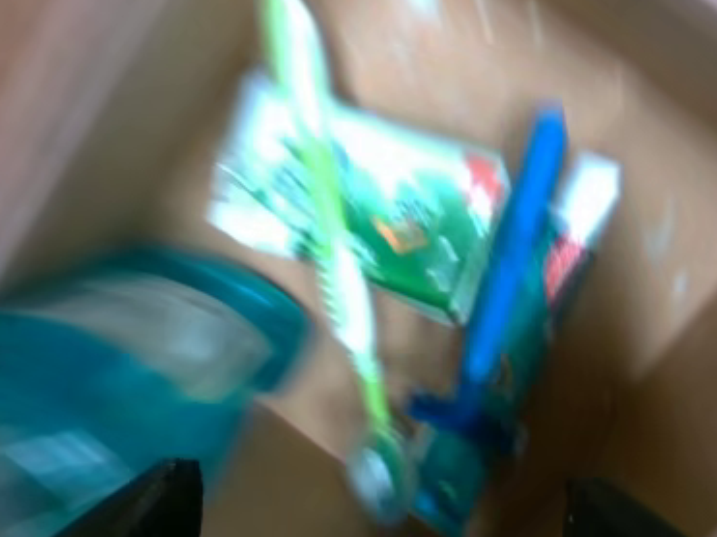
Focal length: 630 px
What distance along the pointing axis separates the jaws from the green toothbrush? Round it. ~12 cm
